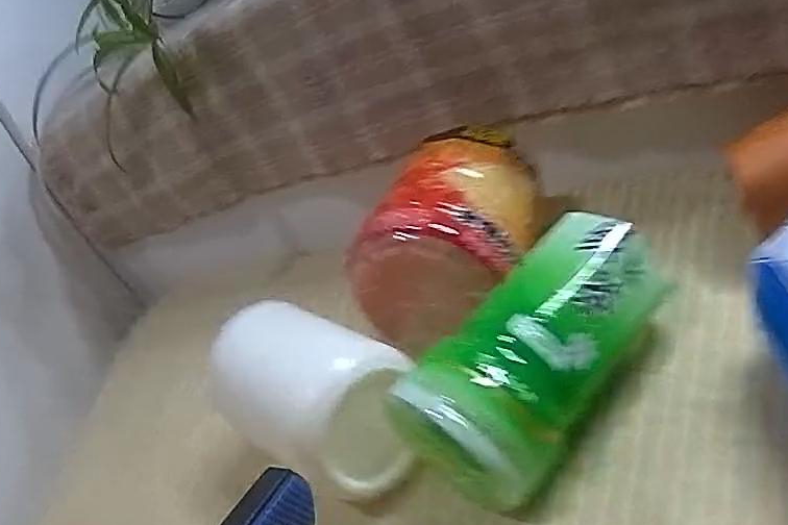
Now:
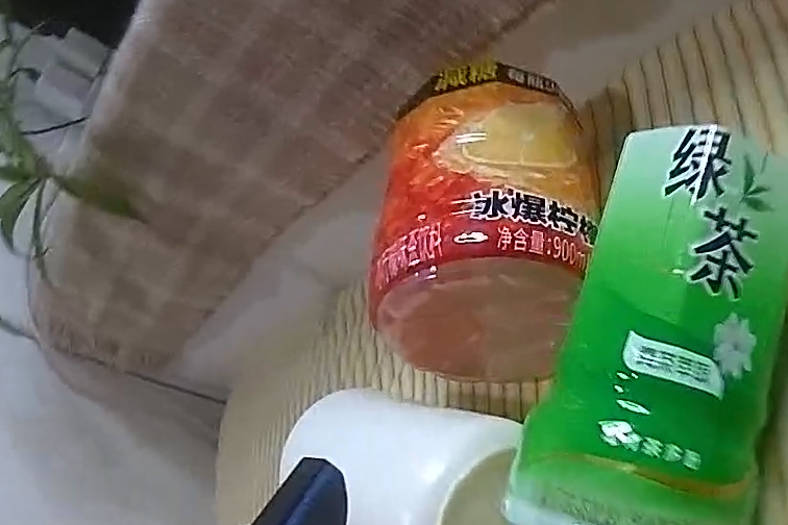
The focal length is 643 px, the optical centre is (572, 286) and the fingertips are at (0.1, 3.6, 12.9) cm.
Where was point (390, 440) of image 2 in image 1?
[313, 338]
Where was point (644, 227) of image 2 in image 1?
[554, 262]
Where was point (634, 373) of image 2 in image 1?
[512, 336]
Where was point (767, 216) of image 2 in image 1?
[635, 289]
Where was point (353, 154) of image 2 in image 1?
[377, 153]
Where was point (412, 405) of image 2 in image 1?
[339, 325]
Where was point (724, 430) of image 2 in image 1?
[556, 395]
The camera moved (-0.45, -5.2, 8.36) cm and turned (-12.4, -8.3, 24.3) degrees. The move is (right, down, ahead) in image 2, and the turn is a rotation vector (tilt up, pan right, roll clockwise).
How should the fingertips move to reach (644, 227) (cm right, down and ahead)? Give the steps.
In image 1: (554, 262)
Lens distortion: small
Corrected for the turn = (554, 262) rotated by (12.4, 8.3, -24.3) degrees = (607, 113)
Parallax in y = 113 − 227 = -114 px
Pixels from centre = 113 − 286 = -173 px
Depth = (focal length × move down − pixels from centre × move ahead) / parallax = (643 × (-5.2) − (-173) × 8.36) / (-114) = (-3343.6 − (-1446.28)) / (-114) = -1897.32 / (-114) = 16.6 cm
Right of the camera = (x − centre x) × depth / focal length = (644 − 572) × 16.6 / 643 = 1.9 cm
Down from the camera = (y − centre y) × depth / focal length = (227 − 286) × 16.6 / 643 = -1.5 cm
From the fingertips = (right, down, depth) − fingertips = (1.9, -1.5, 16.6) − (0.1, 3.6, 12.9) = (1.8, -5.1, 3.7) cm
Between the fingers? no
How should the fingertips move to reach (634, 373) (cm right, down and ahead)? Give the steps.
In image 1: (512, 336)
Lens distortion: small
Corrected for the turn = (512, 336) rotated by (12.4, 8.3, -24.3) degrees = (600, 201)
Parallax in y = 201 − 373 = -172 px
Pixels from centre = 201 − 286 = -85 px
Depth = (focal length × move down − pixels from centre × move ahead) / parallax = (643 × (-5.2) − (-85) × 8.36) / (-172) = (-3343.6 − (-710.6)) / (-172) = -2633 / (-172) = 15.3 cm
Right of the camera = (x − centre x) × depth / focal length = (634 − 572) × 15.3 / 643 = 1.5 cm
Down from the camera = (y − centre y) × depth / focal length = (373 − 286) × 15.3 / 643 = 2.1 cm
From the fingertips = (right, down, depth) − fingertips = (1.5, 2.1, 15.3) − (0.1, 3.6, 12.9) = (1.4, -1.5, 2.4) cm
Between the fingers? no
